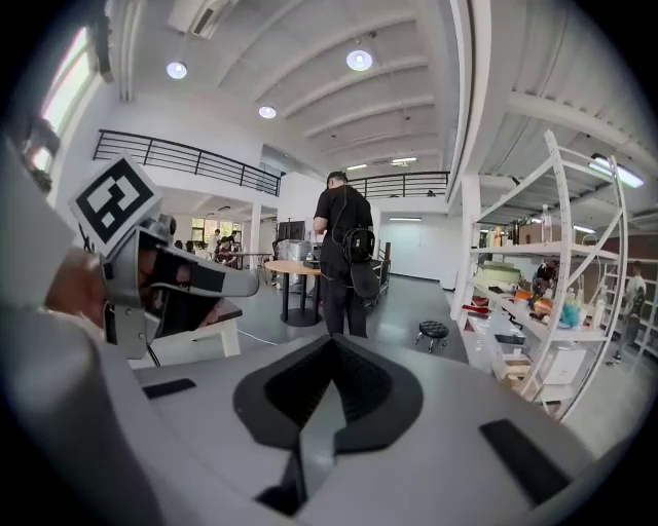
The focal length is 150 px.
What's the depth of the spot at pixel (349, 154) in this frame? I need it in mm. 6719 mm
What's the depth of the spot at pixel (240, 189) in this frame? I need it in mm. 4555 mm
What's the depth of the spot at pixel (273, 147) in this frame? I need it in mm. 5145 mm
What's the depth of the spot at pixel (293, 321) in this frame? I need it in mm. 1941 mm
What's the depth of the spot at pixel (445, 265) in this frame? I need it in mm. 4560 mm
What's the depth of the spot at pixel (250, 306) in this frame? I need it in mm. 2201 mm
